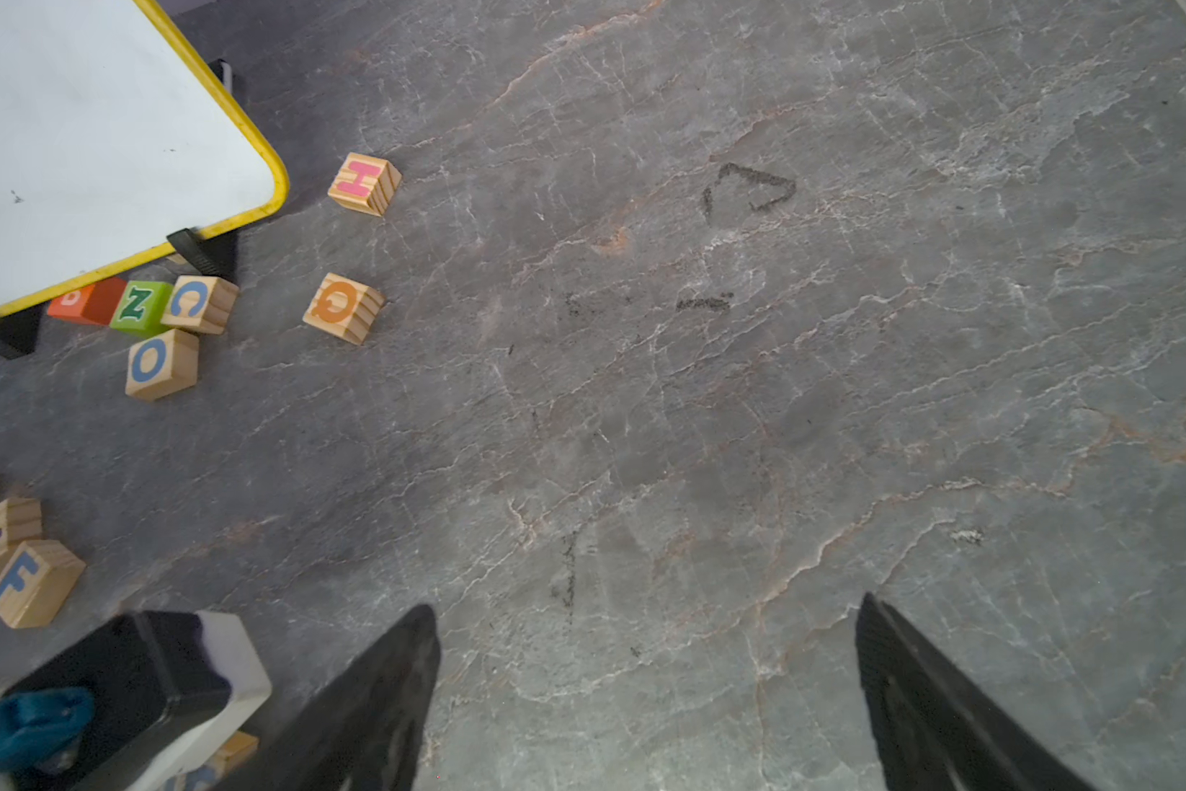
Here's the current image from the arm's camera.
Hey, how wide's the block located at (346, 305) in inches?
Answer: 1.3 inches
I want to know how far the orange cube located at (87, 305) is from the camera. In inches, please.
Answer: 11.7 inches
